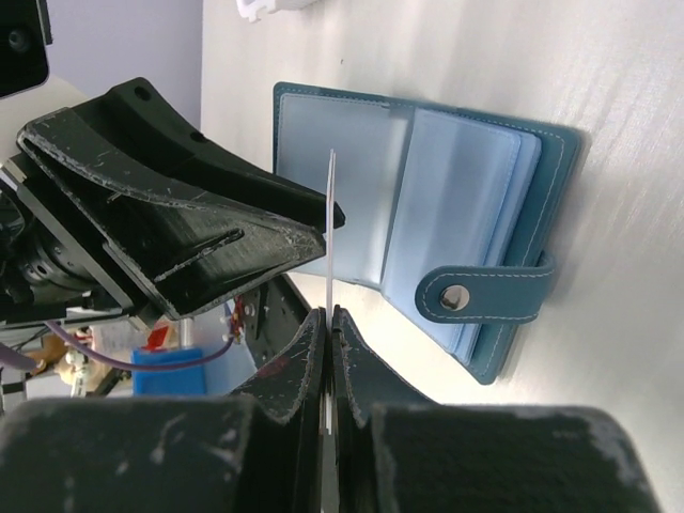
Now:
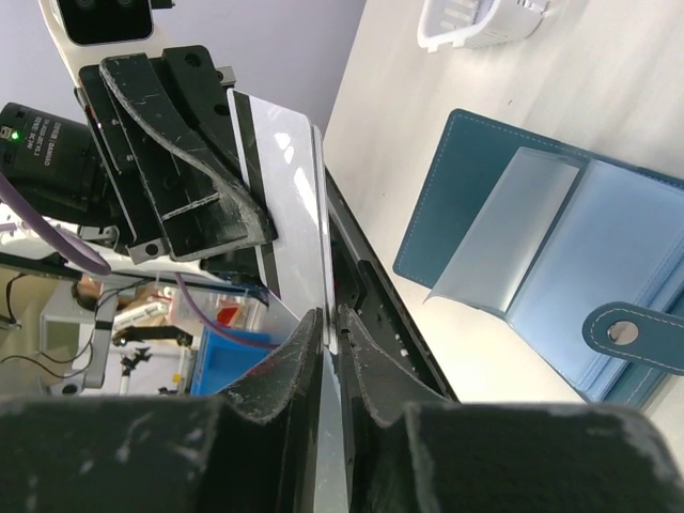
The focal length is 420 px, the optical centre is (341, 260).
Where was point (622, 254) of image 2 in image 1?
[459, 205]
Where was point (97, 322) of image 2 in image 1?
[4, 386]
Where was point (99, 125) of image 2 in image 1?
moved
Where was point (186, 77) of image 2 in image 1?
moved
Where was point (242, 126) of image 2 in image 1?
moved
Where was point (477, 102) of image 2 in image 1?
[312, 67]
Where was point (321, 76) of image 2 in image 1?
[181, 66]
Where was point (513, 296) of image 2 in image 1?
[382, 266]
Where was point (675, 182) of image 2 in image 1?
[491, 118]
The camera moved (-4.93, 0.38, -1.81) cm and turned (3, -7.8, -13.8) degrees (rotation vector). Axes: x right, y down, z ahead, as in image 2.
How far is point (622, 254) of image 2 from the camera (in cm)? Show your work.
Same point in image 1: (459, 205)
Lens distortion: small
Without the rotation = (459, 205) rotated by (-3, 7.8, 13.8) degrees = (530, 263)
Parallax in x = 530 - 622 = -92 px
Pixels from centre = 530 - 341 = 189 px
Depth = (focal length * move right - pixels from centre * move ahead) / parallax = (420 * (-4.93) - 189 * (-1.81)) / (-92) = (-2070.6 - (-342.09)) / (-92) = -1728.51 / (-92) = 18.8 cm
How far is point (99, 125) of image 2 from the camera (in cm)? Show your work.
Same point in image 1: it moved, so can't triangulate
Estimated depth ~ 19.7 cm
